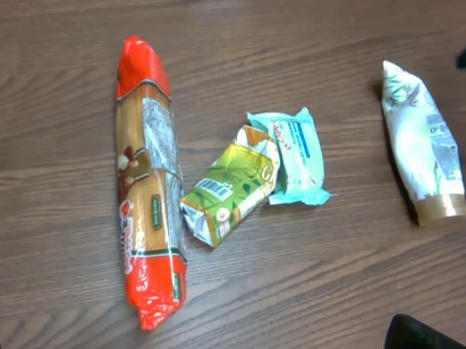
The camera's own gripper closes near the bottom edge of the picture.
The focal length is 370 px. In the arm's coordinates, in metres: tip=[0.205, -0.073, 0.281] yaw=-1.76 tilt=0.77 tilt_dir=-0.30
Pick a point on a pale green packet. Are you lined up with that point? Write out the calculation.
Pale green packet: pixel (301, 176)
Going straight down, the gripper lands at: (154, 326)
Error right in the picture ~ 0.150 m
Error up in the picture ~ 0.152 m
Picture right, in the arm's axes = (cos(yaw), sin(yaw)) = (cos(-1.76), sin(-1.76)) = (-0.188, -0.982)
Picture up, in the arm's axes = (-sin(yaw), cos(yaw)) = (0.982, -0.188)
Move = error right * picture right + error up * picture up = 0.150 * (-0.188, -0.982) + 0.152 * (0.982, -0.188) = (0.121, -0.176) m
Goal = tip + move = (0.205, -0.073) + (0.121, -0.176) = (0.326, -0.249) m
Length of the move = sqrt(0.121**2 + (-0.176)**2) = 0.214 m
Lined up (within 0.02 m)? 0.214 >= 0.02, so no
